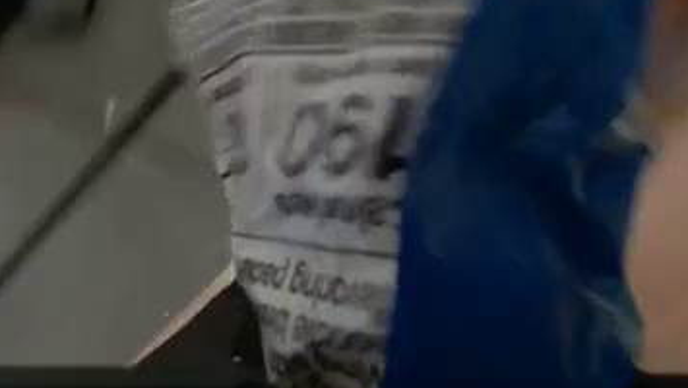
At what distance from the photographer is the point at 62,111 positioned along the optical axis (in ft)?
6.229

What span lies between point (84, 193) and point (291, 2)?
1.857 meters

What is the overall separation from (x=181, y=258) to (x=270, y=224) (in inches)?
61.18

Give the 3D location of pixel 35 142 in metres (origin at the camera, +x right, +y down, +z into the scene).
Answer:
(-0.990, -0.163, 1.935)

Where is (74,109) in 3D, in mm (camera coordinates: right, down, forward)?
(-836, -260, 1872)

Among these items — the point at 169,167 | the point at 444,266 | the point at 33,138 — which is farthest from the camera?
the point at 33,138

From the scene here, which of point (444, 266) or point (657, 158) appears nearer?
point (444, 266)

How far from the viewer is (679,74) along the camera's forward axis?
0.342 meters

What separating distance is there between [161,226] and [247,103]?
161.0 cm

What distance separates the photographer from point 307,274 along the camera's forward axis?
76mm

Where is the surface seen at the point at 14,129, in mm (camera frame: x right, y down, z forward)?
(-1103, -215, 2006)

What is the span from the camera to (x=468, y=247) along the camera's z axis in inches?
2.73

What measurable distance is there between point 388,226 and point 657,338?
304mm

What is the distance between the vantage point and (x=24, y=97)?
2.007 meters

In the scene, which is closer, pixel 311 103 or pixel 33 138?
pixel 311 103

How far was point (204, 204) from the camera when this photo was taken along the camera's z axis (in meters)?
1.568

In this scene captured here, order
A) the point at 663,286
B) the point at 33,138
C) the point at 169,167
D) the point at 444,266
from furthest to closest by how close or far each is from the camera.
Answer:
the point at 33,138 > the point at 169,167 > the point at 663,286 > the point at 444,266

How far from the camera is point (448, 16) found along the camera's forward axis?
0.254 feet

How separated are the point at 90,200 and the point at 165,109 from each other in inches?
14.13

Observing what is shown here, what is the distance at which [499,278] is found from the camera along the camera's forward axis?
6.9cm

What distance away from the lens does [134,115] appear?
1.742 m

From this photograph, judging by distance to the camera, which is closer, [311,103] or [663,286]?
[311,103]
